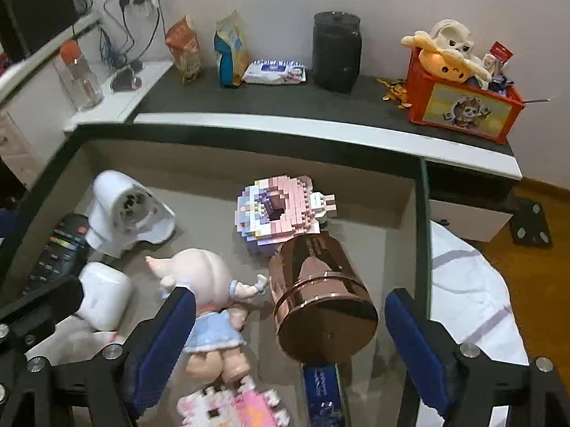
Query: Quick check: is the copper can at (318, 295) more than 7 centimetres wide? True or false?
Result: False.
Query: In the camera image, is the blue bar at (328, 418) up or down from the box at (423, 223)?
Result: Down.
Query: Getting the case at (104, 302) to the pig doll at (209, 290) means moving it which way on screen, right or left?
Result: Right.
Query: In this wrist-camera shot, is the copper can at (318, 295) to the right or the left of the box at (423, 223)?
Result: Left.
